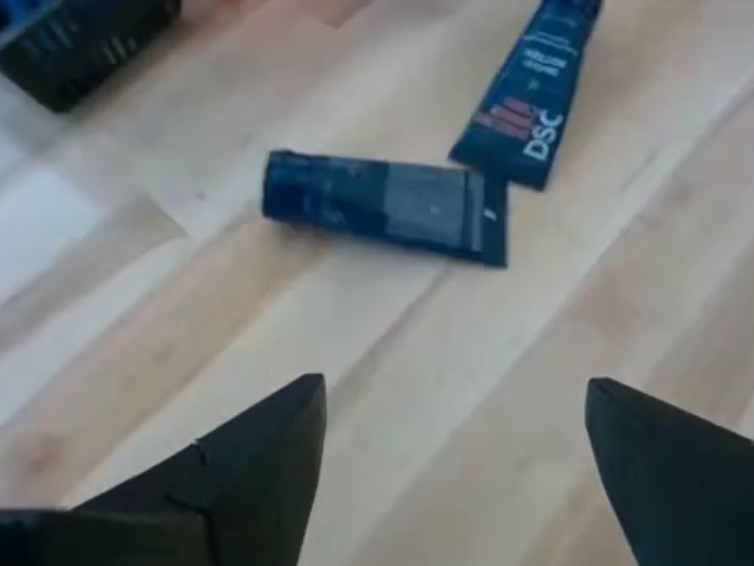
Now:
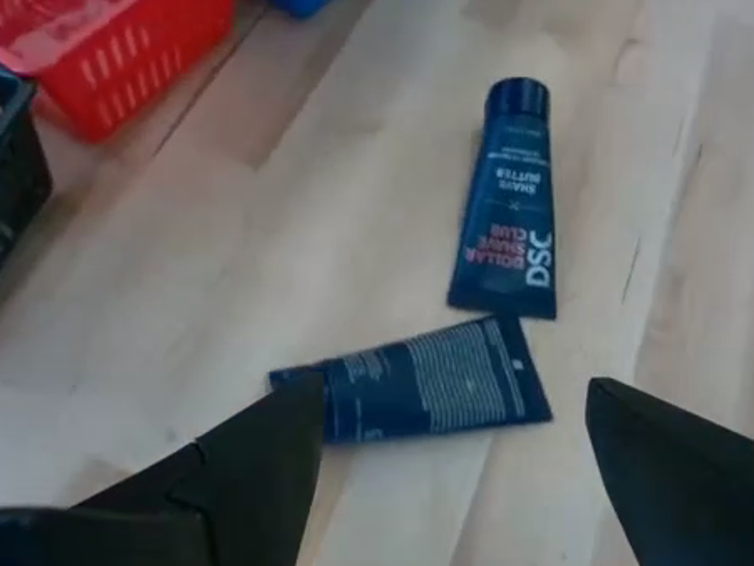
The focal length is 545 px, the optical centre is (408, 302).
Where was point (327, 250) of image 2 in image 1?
[365, 96]
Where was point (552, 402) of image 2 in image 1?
[511, 258]
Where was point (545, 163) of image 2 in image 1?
[574, 51]
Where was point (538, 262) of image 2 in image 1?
[541, 137]
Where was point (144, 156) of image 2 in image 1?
[253, 5]
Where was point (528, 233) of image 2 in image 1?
[540, 111]
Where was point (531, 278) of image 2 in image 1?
[530, 150]
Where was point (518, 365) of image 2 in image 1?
[490, 215]
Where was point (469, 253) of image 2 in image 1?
[480, 117]
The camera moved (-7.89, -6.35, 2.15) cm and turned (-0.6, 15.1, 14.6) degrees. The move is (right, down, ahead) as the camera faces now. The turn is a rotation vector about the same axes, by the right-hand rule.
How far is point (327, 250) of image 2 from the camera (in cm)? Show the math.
Same point in image 1: (365, 96)
Lens distortion: small
With the camera's turn undone = (365, 96) rotated by (0.6, -15.1, -14.6) degrees = (158, 112)
Shift in x = 158 - 327 = -169 px
Pixels from centre = 158 - 408 = -250 px
Depth = (focal length * move right - pixels from centre * move ahead) / shift = (545 * (-7.89) - (-250) * 2.15) / (-169) = (-4300.05 - (-537.5)) / (-169) = -3762.55 / (-169) = 22.3 cm
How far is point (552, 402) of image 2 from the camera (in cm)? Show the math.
Same point in image 1: (511, 258)
Lens distortion: small
With the camera's turn undone = (511, 258) rotated by (0.6, -15.1, -14.6) degrees = (353, 247)
Shift in x = 353 - 552 = -199 px
Pixels from centre = 353 - 408 = -55 px
Depth = (focal length * move right - pixels from centre * move ahead) / shift = (545 * (-7.89) - (-55) * 2.15) / (-199) = (-4300.05 - (-118.25)) / (-199) = -4181.8 / (-199) = 21.0 cm
